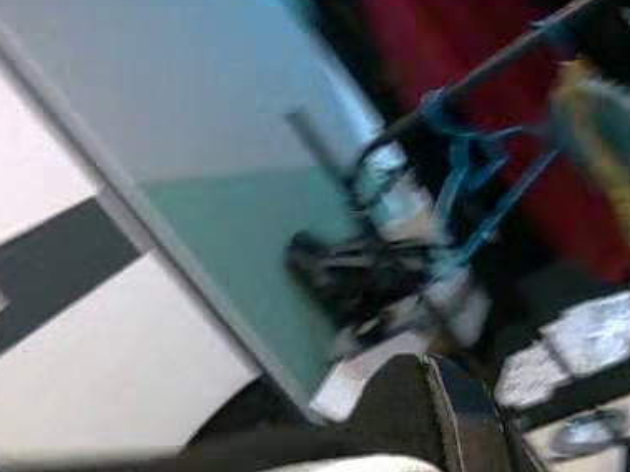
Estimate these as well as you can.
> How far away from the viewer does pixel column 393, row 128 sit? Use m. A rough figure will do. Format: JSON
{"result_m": 0.86}
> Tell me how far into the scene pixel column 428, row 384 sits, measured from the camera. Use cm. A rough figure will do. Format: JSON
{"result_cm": 9}
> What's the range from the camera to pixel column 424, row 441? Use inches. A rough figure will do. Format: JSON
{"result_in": 3}
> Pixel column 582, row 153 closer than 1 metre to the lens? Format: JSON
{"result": true}
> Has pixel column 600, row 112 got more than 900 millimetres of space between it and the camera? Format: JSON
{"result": false}
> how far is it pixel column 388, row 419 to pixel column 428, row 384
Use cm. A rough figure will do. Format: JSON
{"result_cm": 1}
